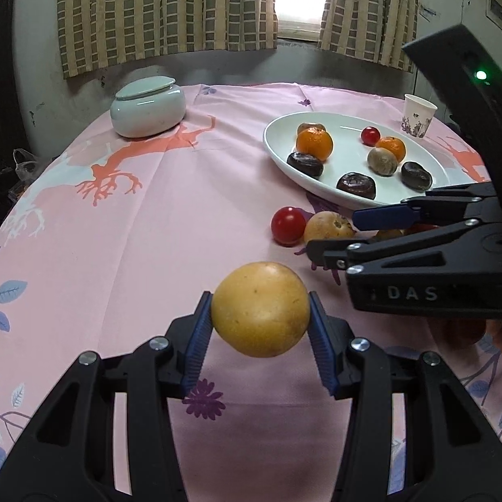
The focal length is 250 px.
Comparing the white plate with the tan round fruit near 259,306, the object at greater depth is the white plate.
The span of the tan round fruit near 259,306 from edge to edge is 0.043 meters.
